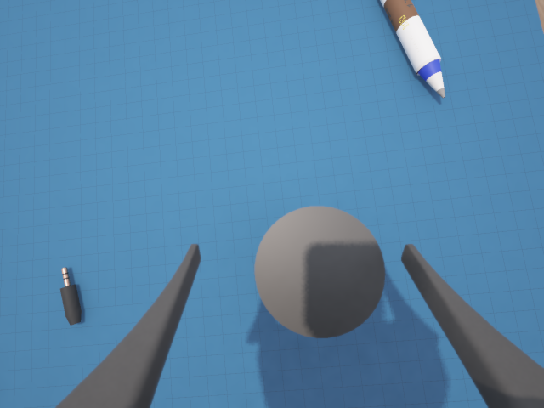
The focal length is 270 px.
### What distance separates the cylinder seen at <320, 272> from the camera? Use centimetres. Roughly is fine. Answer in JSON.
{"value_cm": 11}

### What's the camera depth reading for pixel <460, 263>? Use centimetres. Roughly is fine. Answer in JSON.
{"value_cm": 18}

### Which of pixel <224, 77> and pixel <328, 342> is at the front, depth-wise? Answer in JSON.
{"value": "pixel <328, 342>"}

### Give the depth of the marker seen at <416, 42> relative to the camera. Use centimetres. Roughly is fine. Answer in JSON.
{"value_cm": 18}

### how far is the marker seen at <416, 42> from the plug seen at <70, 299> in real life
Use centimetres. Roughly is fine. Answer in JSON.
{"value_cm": 30}

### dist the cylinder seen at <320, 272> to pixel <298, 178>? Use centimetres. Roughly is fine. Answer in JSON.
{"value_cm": 10}

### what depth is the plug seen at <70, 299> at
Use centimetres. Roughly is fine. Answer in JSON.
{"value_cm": 19}

